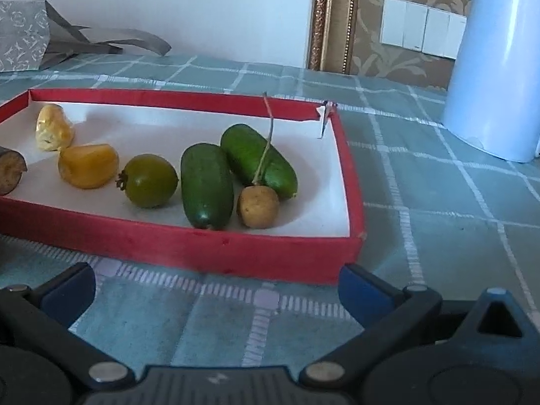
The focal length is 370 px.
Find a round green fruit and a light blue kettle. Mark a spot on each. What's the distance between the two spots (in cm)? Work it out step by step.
Round green fruit: pixel (151, 180), depth ≈ 22.9 cm
Light blue kettle: pixel (518, 60), depth ≈ 30.4 cm
Difference in the image plane ≈ 41.1 cm
Depth difference = 30.4 − 22.9 = 7.5 cm
Total distance = √(difference in the image plane² + depth difference²) = √(41.1² + 7.5²) = 41.8 cm
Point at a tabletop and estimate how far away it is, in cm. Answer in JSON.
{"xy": [476, 219], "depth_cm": 24.4}
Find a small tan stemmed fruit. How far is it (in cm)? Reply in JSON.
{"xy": [258, 206], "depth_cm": 21.6}
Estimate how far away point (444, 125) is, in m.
0.413
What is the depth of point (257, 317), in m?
0.173
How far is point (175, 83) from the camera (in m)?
0.480
